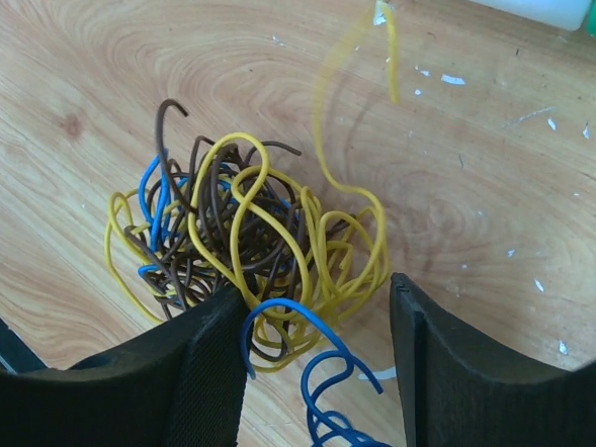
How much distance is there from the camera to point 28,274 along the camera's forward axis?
252mm

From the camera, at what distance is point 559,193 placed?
0.448ft

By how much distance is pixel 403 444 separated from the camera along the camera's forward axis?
0.154 metres

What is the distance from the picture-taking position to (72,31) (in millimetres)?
252

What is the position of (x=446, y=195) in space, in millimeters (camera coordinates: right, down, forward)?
(54, -10, 153)

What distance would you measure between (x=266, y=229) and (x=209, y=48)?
0.109 m

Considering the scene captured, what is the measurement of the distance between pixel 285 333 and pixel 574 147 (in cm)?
11.3

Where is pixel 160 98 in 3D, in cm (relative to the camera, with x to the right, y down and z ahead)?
(-6.6, -6.1, 21.9)

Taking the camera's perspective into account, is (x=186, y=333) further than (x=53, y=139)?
No

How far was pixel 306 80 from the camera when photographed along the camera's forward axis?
18.4 cm

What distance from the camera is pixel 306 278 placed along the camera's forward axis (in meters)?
0.136

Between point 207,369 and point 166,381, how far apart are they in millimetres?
22

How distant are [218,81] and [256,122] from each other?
3.0 cm

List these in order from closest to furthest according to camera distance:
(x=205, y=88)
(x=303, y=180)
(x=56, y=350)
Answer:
1. (x=303, y=180)
2. (x=205, y=88)
3. (x=56, y=350)

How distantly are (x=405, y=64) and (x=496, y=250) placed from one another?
78 mm

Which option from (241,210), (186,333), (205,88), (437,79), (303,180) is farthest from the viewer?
(205,88)

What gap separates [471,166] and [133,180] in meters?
0.160

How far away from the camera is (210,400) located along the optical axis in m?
0.095

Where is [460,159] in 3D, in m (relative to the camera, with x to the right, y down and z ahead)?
(0.059, -0.023, 0.152)

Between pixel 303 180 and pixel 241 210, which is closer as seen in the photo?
pixel 241 210

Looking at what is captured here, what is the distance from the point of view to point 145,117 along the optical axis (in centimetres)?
22.2

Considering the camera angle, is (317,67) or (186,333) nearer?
(186,333)

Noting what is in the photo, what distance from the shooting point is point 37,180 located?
0.255 m
